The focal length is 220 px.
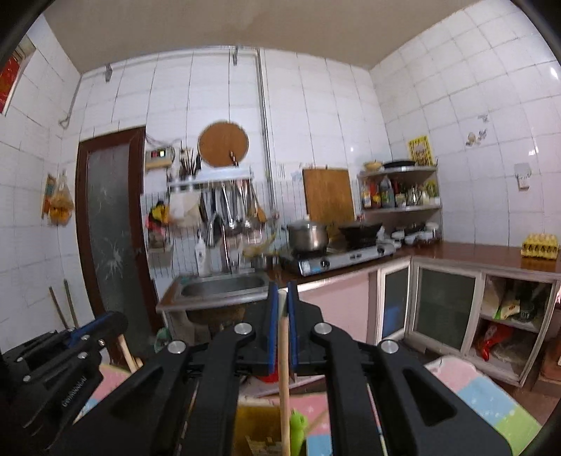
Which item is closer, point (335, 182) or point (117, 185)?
point (117, 185)

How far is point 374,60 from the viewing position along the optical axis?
1679 millimetres

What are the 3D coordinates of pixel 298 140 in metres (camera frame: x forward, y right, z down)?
(1.633, 0.141, -0.722)

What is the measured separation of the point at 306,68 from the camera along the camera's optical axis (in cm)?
165.4

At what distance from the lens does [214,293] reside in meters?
1.013

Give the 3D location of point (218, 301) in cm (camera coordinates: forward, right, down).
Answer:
(88.5, -27.7, 31.4)

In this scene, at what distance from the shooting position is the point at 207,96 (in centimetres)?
138.9

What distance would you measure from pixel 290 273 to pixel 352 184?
1034 mm

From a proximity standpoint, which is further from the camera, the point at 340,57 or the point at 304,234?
the point at 340,57

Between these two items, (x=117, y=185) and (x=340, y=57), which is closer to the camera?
(x=117, y=185)

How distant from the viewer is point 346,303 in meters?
1.180

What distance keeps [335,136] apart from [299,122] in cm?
35.2

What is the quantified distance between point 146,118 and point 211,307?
1.445m

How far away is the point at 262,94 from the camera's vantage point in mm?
1507

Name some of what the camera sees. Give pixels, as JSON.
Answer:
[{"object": "yellow holder", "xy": [257, 426]}, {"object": "green utensil", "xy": [298, 426]}]

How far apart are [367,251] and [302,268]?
0.446 m

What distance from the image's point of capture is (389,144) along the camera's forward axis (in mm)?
1962

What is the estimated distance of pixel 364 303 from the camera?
4.042 feet
